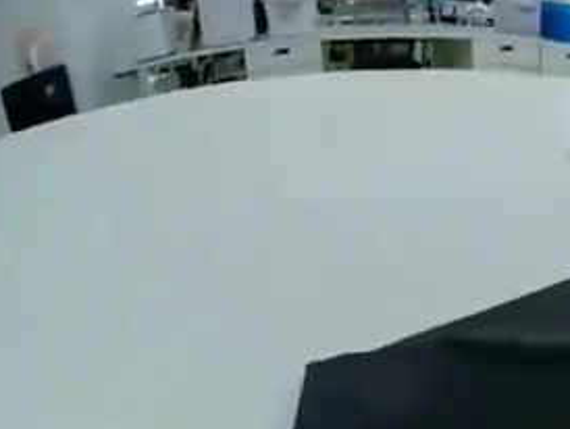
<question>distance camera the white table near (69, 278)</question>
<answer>31.5 cm.</answer>
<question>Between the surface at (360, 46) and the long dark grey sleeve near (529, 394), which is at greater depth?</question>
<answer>The surface at (360, 46).</answer>
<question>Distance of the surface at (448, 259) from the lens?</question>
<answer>26.7 cm.</answer>
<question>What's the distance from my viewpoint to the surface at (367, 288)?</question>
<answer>25.1 cm.</answer>
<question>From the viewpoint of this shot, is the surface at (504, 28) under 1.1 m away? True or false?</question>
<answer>False.</answer>
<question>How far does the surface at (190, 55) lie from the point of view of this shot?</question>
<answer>220.3 cm.</answer>
